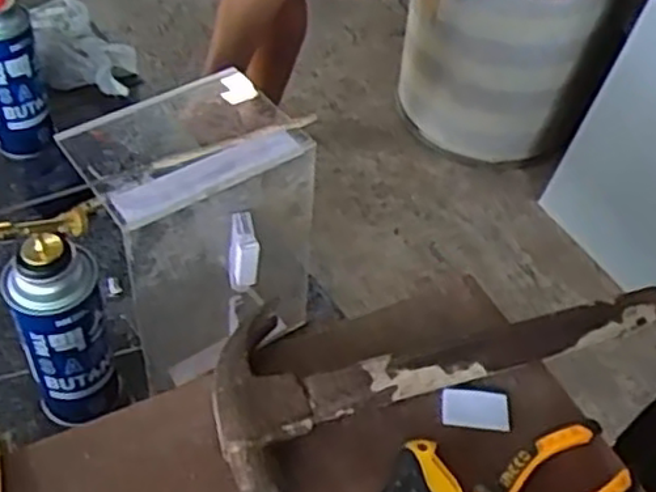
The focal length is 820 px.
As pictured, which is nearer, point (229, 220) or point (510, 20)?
point (229, 220)

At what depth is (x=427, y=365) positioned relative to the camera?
486mm

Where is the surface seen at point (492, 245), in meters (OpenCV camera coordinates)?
(0.321, -0.002, 1.606)

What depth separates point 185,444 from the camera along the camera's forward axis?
468mm

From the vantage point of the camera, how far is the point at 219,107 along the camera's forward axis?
60.9cm

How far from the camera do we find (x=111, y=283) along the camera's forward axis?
2.488 ft

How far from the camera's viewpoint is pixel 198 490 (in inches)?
17.69

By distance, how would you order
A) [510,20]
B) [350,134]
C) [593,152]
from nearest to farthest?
[510,20], [593,152], [350,134]

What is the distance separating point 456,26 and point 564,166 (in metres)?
0.366

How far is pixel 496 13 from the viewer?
1.427m

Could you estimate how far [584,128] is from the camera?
1.580 metres

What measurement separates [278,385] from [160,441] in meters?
0.075

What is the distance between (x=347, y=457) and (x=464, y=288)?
0.489 ft

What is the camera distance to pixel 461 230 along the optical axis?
161.4cm

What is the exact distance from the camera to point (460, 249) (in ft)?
5.224

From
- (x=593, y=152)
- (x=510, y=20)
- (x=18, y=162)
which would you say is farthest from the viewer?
(x=593, y=152)

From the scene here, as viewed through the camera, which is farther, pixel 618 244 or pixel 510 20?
pixel 618 244

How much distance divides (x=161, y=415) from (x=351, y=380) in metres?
0.113

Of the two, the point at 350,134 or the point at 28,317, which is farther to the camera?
the point at 350,134

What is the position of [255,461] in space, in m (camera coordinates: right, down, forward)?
(-0.038, 0.114, 0.435)

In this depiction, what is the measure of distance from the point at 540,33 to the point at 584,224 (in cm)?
40.4

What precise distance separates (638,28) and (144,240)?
1.190 m

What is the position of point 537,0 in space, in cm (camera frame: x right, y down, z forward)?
(36.8, -43.2, 143.6)
